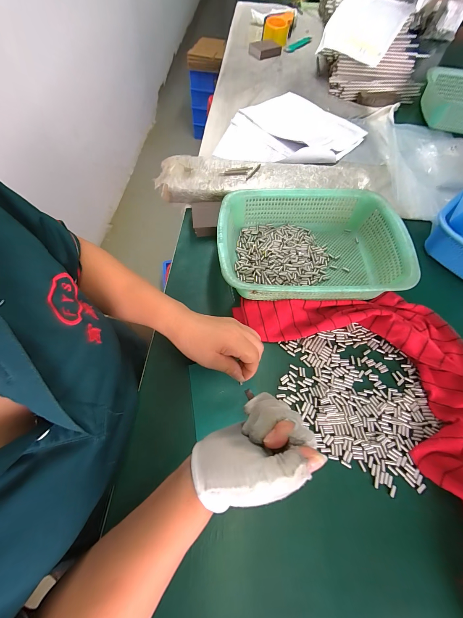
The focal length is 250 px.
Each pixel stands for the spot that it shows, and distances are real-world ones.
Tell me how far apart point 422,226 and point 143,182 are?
158.0cm

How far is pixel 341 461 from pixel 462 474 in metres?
0.139

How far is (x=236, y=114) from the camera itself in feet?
2.248

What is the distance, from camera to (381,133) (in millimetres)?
687

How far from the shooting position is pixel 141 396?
1.144ft

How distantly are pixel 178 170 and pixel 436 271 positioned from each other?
1.852 ft

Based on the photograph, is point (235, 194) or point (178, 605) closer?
point (178, 605)

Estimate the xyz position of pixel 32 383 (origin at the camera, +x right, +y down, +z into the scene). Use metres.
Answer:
(-0.129, 0.048, 0.162)

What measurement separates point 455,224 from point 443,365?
10.62 inches

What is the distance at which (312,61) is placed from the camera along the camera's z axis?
2.804 ft

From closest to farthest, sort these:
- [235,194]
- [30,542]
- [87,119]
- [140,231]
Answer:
[30,542] < [235,194] < [87,119] < [140,231]

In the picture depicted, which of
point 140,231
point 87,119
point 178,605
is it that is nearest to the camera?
point 178,605

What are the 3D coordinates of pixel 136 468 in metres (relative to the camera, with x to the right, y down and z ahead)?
(-0.119, 0.201, 0.313)

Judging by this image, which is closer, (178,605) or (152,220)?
(178,605)

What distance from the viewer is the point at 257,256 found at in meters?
0.450

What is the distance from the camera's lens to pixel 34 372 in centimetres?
16.1

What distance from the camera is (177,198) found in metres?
0.519

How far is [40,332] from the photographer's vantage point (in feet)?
0.600

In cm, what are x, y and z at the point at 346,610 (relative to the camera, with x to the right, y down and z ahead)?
(12.2, 31.8, 26.3)

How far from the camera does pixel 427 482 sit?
312mm

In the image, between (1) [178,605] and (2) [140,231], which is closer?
(1) [178,605]

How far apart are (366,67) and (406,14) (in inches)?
7.73

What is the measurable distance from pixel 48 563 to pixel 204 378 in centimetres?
22.3
